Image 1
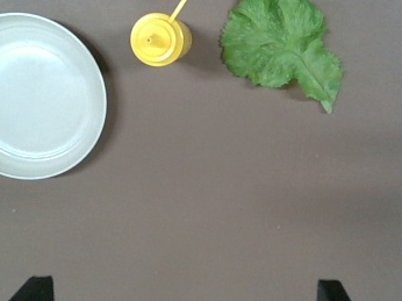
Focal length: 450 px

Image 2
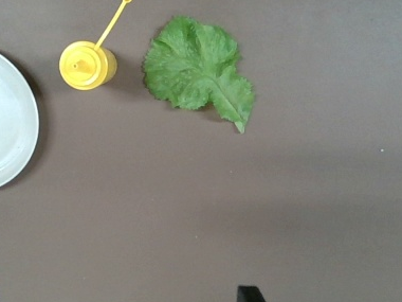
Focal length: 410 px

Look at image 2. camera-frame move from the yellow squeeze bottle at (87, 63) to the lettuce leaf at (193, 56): 4.5 inches right, 1.4 inches up and 5.3 inches forward
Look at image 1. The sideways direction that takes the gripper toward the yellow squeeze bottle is left.
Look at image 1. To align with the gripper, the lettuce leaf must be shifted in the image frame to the left.
